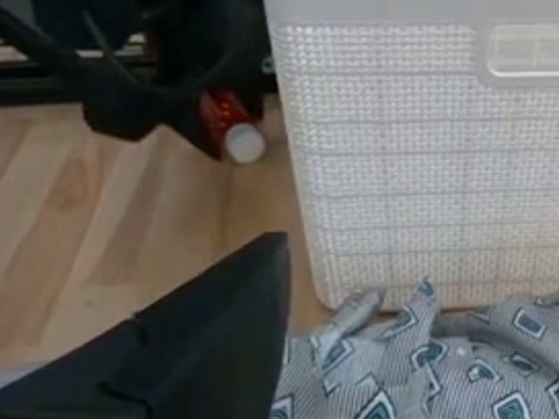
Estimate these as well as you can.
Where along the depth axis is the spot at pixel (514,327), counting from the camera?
From the lens, the spot at pixel (514,327) is about 30.2cm away.
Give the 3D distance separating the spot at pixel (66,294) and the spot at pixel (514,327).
The distance of the spot at pixel (66,294) from the spot at pixel (514,327) is about 29.3cm.
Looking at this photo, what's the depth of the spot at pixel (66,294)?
In this image, the depth of the spot at pixel (66,294) is roughly 46.6cm.
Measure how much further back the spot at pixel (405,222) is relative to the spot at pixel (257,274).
Relative to the spot at pixel (257,274), the spot at pixel (405,222) is further back by 27.6cm.
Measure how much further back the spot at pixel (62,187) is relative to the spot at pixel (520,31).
Along the optical axis, the spot at pixel (62,187) is offset behind the spot at pixel (520,31) by 28.4cm.
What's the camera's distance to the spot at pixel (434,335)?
The z-distance from the camera to the spot at pixel (434,335) is 30.6cm.
